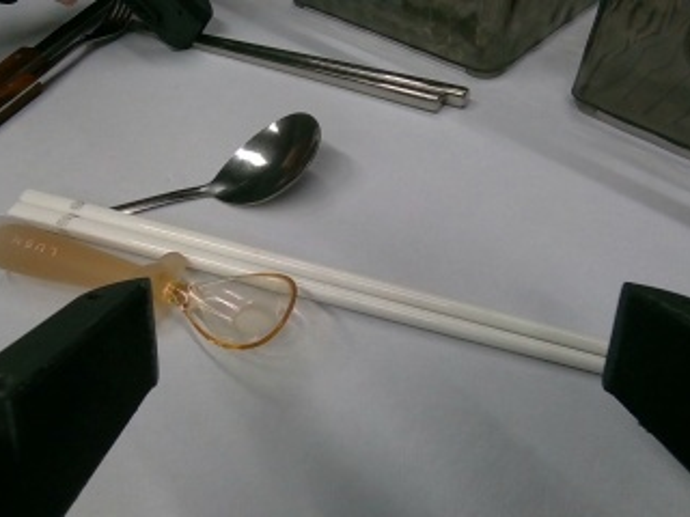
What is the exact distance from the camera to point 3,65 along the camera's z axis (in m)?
0.261

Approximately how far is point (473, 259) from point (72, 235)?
0.149m

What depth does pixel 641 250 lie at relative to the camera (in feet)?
0.497

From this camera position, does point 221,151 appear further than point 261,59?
No

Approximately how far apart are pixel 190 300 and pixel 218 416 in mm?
40

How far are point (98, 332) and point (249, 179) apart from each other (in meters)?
0.118

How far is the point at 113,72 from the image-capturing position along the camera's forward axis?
0.265 meters

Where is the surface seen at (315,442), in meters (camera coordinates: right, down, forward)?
(-0.008, 0.050, 0.127)

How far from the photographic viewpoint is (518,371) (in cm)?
13.2

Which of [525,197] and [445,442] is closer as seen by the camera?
[445,442]

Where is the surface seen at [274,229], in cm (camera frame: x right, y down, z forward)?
(-2.6, -1.1, 17.5)

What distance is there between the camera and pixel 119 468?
0.127 meters

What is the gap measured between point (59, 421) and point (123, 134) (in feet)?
0.648

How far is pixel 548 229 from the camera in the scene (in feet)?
0.527

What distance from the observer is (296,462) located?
124 millimetres

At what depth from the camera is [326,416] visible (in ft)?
0.430

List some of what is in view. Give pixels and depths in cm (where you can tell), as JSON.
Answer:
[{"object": "small amber plastic spoon", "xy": [134, 272]}, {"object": "metal spoon", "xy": [246, 175], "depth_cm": 17.9}]

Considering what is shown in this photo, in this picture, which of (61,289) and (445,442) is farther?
(61,289)
